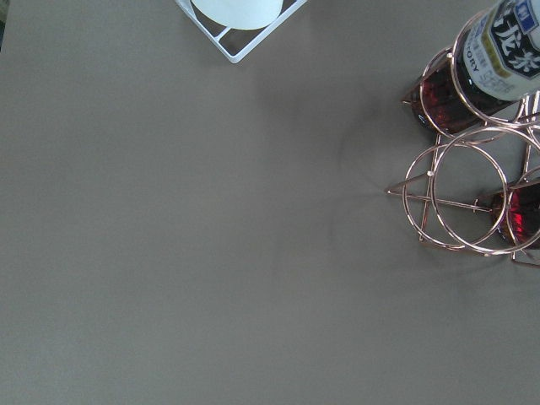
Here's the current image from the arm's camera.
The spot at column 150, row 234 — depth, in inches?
15.2 inches
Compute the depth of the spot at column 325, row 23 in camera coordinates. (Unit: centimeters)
39.2 centimeters
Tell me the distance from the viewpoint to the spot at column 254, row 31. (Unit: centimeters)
38.9 centimeters
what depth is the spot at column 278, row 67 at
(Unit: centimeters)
39.1 centimeters
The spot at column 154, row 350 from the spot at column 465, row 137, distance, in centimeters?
36.8 centimeters
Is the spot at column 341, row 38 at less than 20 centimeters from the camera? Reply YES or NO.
NO
